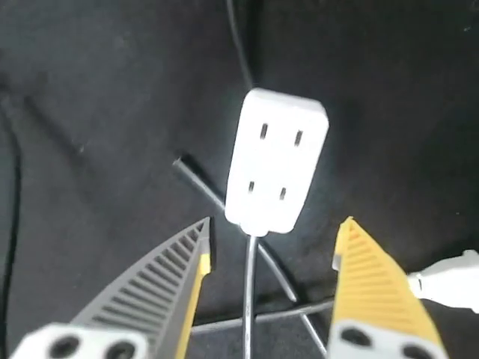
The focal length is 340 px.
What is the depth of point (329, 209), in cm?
14.6
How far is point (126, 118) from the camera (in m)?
0.145
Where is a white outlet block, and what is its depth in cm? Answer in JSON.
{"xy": [273, 160], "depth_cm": 12.0}
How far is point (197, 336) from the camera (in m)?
0.179
